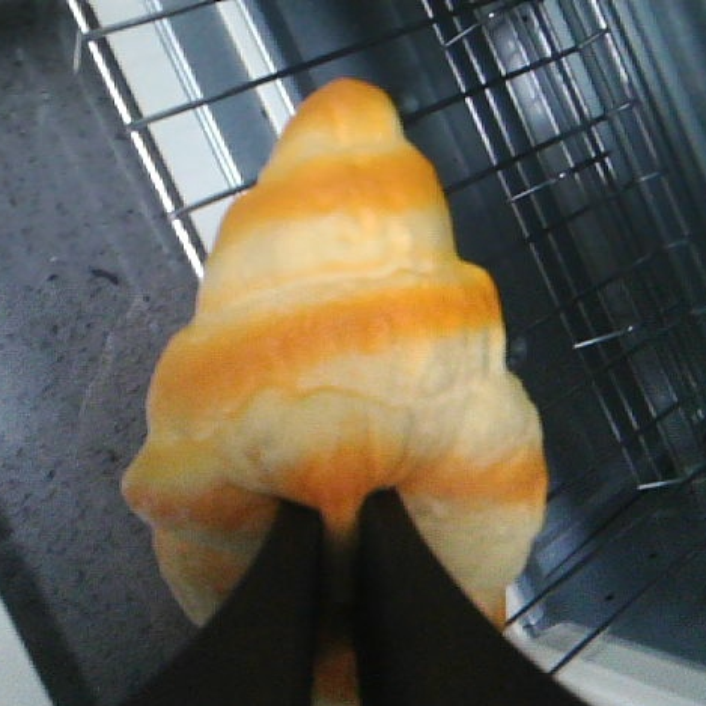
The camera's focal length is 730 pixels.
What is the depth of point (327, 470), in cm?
10.6
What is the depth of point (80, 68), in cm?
24.9
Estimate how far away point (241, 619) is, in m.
0.078
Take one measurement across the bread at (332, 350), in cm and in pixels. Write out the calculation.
True size ≈ 5.8 cm
Edge pixels: (166, 349), (503, 353)
Apparent size = √((503 - 166)² + (353 - 349)²) = 337 px
